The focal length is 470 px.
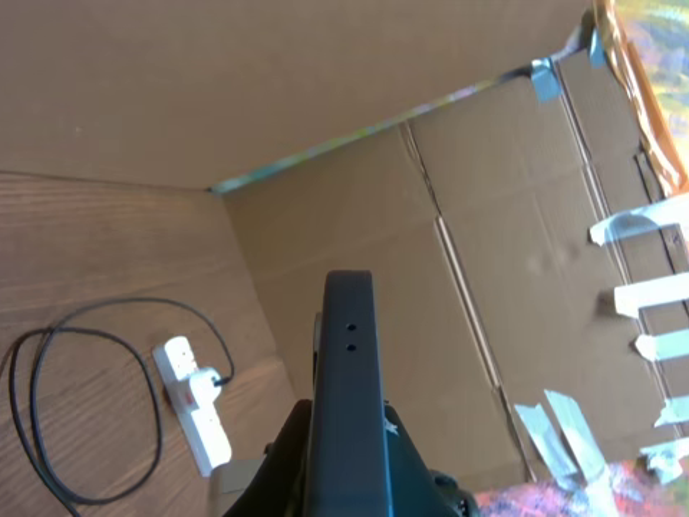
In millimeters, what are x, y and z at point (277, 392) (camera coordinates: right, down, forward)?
(-142, 286, 996)

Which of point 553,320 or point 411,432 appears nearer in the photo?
point 553,320

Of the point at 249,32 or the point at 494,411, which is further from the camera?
the point at 494,411

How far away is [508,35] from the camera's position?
68.1 cm

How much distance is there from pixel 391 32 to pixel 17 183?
0.48 meters

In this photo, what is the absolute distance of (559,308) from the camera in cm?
92.9

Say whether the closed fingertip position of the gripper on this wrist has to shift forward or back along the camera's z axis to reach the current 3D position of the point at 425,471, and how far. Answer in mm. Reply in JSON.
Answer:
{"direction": "back", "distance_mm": 30}

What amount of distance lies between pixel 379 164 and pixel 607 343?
0.59 meters

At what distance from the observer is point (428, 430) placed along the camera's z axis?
101.0 centimetres

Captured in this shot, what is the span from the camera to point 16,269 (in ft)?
1.69

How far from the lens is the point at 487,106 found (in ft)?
3.03

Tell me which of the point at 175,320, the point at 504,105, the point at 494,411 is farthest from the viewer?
the point at 494,411

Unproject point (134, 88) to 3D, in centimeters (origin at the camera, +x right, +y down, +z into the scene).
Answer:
(-21.0, -17.0, 46.8)

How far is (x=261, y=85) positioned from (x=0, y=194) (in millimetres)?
323

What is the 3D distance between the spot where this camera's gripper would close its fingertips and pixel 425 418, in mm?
982

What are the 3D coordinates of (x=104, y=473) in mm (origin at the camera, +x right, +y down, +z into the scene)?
(-274, 245, 532)

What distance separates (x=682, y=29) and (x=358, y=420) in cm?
108.2

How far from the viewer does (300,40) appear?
49.1cm

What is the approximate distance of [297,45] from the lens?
1.637 ft

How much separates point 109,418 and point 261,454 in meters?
0.36

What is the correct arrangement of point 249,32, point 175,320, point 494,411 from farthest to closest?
point 494,411 > point 175,320 > point 249,32

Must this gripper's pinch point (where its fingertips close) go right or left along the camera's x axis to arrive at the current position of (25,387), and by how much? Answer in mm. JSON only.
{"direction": "left", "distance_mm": 327}

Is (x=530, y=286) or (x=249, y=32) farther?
(x=530, y=286)

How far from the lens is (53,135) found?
1.662 feet

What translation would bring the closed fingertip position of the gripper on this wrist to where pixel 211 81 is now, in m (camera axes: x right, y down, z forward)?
(-0.146, -0.227, 0.415)

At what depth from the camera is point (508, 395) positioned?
0.97 m

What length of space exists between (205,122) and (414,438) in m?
0.78
